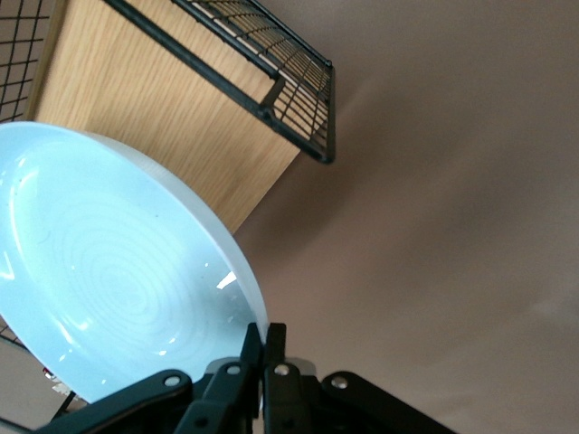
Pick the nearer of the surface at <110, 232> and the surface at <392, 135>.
the surface at <110, 232>
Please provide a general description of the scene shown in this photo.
A shiny, light blue dish is seen close to the dark jaws of a gripper. Behind it are a wooden surface with a light grain and black wire mesh, while a plain brownish-grey surface fills much of the right side.
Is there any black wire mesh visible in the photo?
Yes, there is.
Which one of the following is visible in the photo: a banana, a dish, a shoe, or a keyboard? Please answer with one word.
Dish
